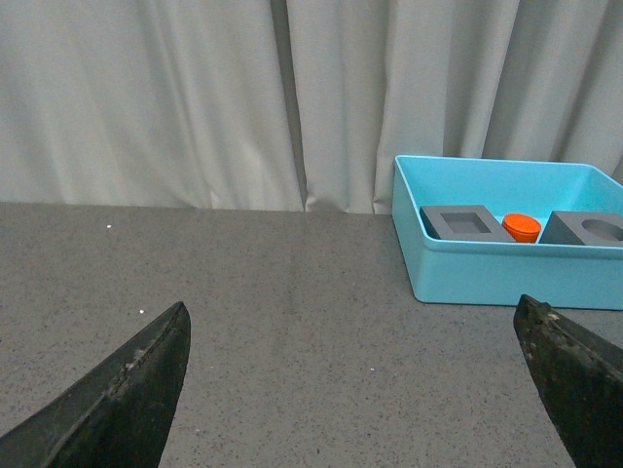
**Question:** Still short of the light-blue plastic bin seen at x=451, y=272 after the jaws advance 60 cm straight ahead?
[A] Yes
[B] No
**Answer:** B

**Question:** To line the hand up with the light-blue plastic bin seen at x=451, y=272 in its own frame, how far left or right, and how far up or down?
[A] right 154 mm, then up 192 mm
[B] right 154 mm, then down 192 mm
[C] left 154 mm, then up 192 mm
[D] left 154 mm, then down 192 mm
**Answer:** B

